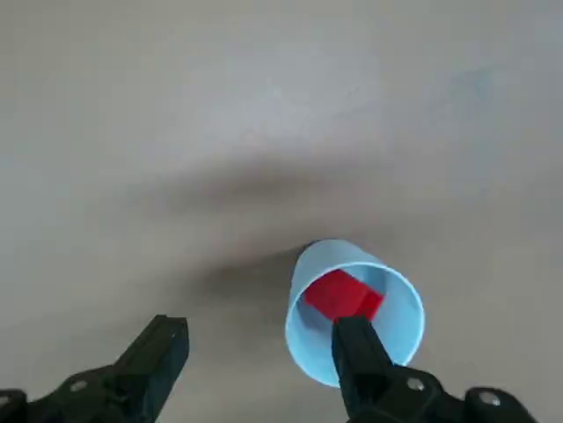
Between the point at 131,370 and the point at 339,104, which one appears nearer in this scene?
the point at 131,370

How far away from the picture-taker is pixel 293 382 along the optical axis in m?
0.284

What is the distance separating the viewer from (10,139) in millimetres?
234

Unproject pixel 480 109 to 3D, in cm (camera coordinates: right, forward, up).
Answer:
(14.4, 24.8, 7.7)

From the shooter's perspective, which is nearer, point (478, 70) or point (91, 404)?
point (91, 404)

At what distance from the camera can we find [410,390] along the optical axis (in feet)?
0.291

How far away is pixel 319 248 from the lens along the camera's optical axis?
0.237 metres

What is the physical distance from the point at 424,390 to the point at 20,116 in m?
0.284

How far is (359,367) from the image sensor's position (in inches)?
3.95

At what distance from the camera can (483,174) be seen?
0.257 meters

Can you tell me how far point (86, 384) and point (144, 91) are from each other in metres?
0.198

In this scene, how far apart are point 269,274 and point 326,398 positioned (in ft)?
0.404

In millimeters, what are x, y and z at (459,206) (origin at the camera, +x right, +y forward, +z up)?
(135, 261, 7)

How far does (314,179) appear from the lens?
25.1 cm

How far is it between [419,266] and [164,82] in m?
0.234

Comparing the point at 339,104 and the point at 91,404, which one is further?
the point at 339,104

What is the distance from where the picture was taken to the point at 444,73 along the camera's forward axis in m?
0.241

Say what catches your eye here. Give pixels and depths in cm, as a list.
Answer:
- blue IKEA cup [400, 322]: 20.6 cm
- red block [342, 294]: 21.4 cm
